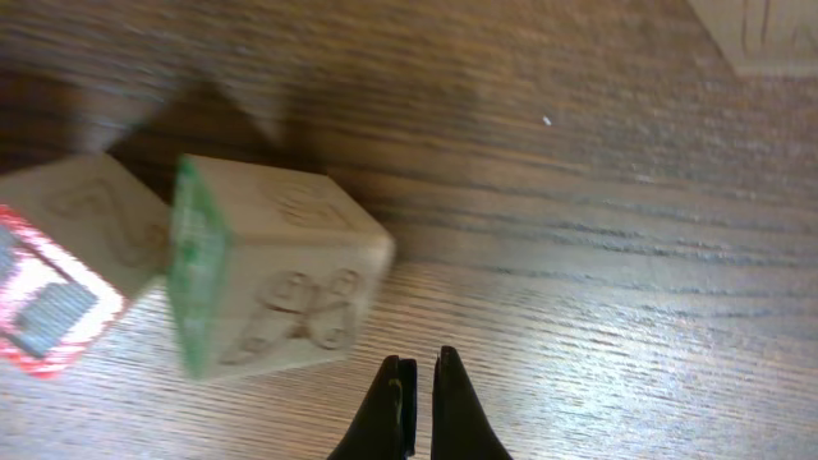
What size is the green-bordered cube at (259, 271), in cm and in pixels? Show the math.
True span ≈ 3.9 cm
Edges: (172, 265), (379, 281)
Span in the image = sqrt((379 - 172)^2 + (281 - 265)^2) = 208 px
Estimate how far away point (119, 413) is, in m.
0.125
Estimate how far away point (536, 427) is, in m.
0.126
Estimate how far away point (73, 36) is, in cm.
8.6
